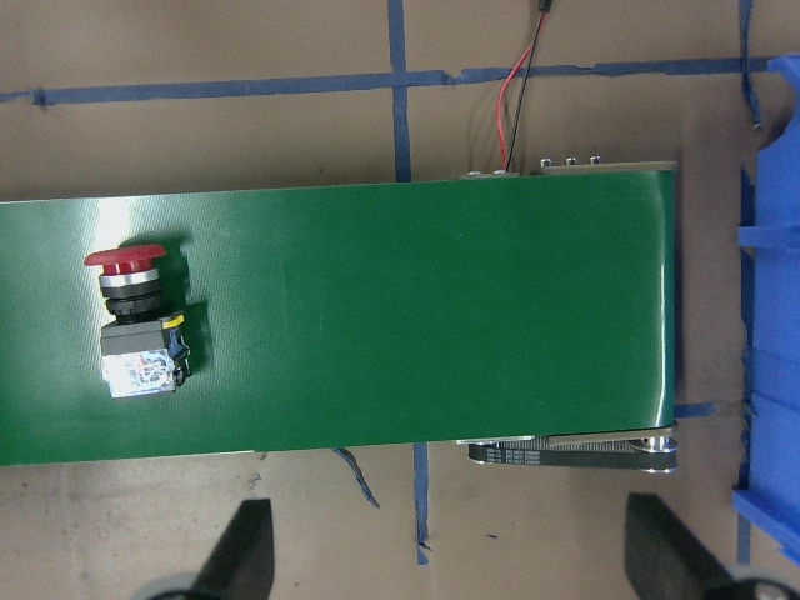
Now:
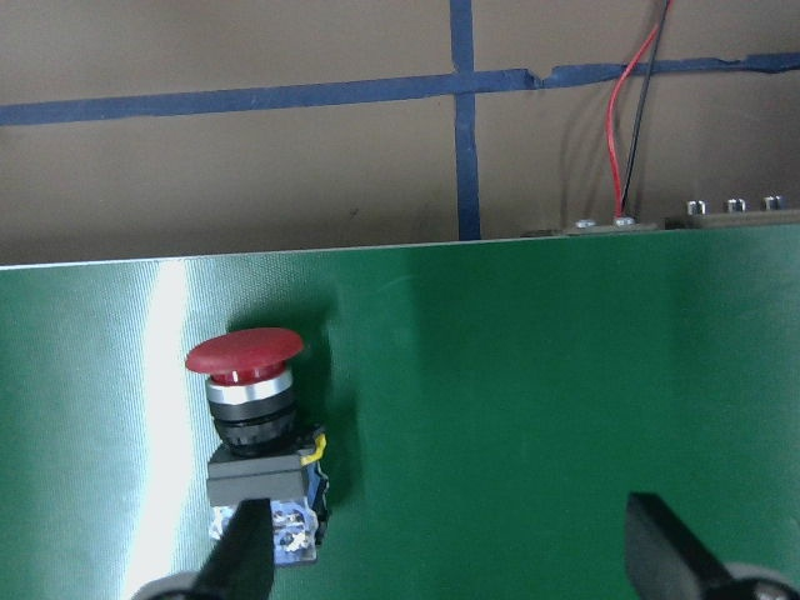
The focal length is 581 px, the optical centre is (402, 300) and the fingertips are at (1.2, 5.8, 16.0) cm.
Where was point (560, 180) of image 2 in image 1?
[467, 148]
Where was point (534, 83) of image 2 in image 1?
[448, 80]
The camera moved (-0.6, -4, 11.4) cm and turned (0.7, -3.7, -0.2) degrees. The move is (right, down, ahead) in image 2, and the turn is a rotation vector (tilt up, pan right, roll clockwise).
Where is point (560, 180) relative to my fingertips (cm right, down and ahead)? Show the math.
Same point in image 1: (467, 148)
Lens distortion: small
With the camera's turn undone = (467, 148) rotated by (-0.7, 3.7, 0.2) degrees = (506, 154)
Disparity in x = 506 - 560 = -54 px
Pixels from centre = 506 - 402 = 104 px
Depth = (focal length · move right - pixels from centre · move ahead) / disparity = (581 · (-0.6) - 104 · 11.4) / (-54) = (-348.6 - 1185.6) / (-54) = -1534.2 / (-54) = 28.4 cm
Right of the camera = (x - centre x) · depth / focal length = (560 - 402) · 28.4 / 581 = 7.7 cm
Down from the camera = (y - centre y) · depth / focal length = (180 - 300) · 28.4 / 581 = -5.9 cm
Offset = (right, down, depth) - fingertips = (7.7, -5.9, 28.4) - (1.2, 5.8, 16.0) = (6.5, -11.7, 12.4) cm
Is that point where the fingertips would close? no
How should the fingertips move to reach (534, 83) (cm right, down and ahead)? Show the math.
Same point in image 1: (448, 80)
Lens distortion: small
With the camera's turn undone = (448, 80) rotated by (-0.7, 3.7, 0.2) degrees = (486, 87)
Disparity in x = 486 - 534 = -48 px
Pixels from centre = 486 - 402 = 84 px
Depth = (focal length · move right - pixels from centre · move ahead) / disparity = (581 · (-0.6) - 84 · 11.4) / (-48) = (-348.6 - 957.6) / (-48) = -1306.2 / (-48) = 27.2 cm
Right of the camera = (x - centre x) · depth / focal length = (534 - 402) · 27.2 / 581 = 6.2 cm
Down from the camera = (y - centre y) · depth / focal length = (83 - 300) · 27.2 / 581 = -10.2 cm
Offset = (right, down, depth) - fingertips = (6.2, -10.2, 27.2) - (1.2, 5.8, 16.0) = (5.0, -16.0, 11.2) cm
Is that point where the fingertips would close? no
